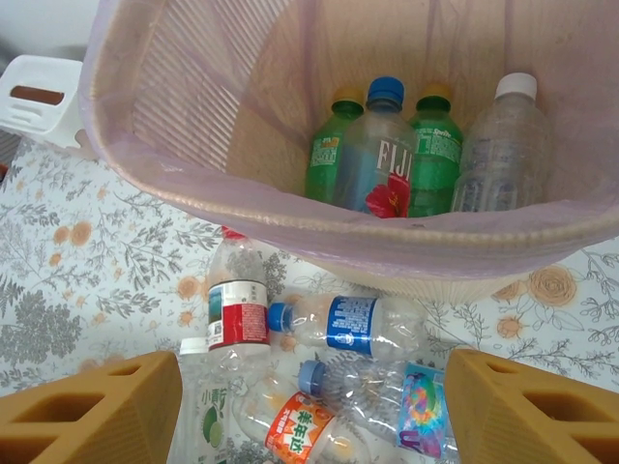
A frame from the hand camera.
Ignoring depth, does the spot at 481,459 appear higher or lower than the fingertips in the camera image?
Lower.
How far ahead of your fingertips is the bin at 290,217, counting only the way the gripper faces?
Roughly 1.6 in.
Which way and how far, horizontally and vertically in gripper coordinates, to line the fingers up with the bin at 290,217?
0.3 in left, 0.9 in up.
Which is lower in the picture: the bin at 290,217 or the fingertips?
The fingertips.
